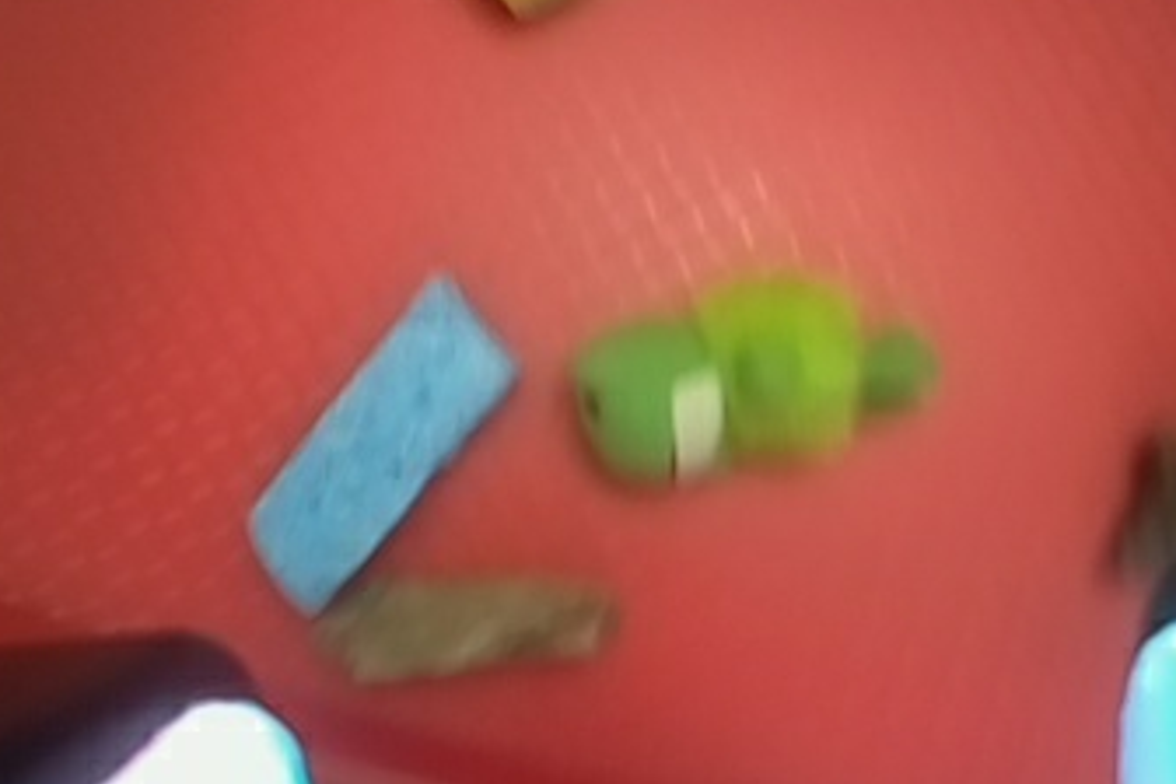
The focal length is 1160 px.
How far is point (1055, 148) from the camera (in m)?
0.269
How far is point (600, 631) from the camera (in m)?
0.240
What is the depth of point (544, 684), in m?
0.245
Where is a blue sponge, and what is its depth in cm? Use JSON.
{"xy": [442, 369], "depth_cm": 23.3}
